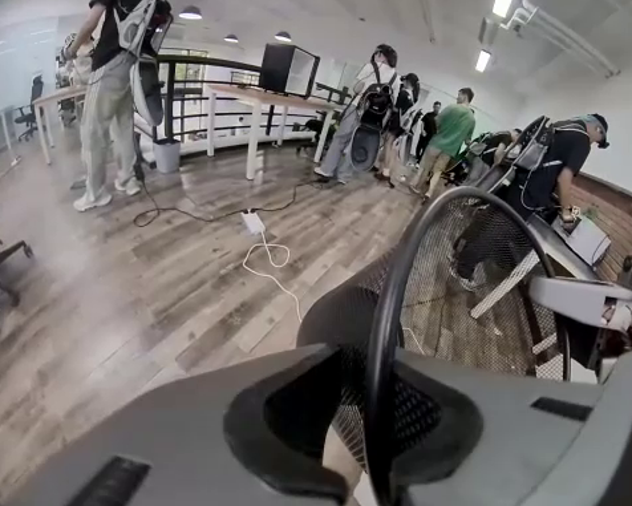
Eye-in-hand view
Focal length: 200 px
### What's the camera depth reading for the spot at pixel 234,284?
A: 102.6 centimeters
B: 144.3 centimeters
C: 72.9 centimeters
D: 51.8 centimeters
A

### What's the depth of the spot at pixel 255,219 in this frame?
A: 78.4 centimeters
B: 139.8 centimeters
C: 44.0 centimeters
B

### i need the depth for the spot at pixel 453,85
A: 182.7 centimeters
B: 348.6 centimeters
B

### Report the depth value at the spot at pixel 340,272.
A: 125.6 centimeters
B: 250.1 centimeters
A

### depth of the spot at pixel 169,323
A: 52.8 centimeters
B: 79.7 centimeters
B

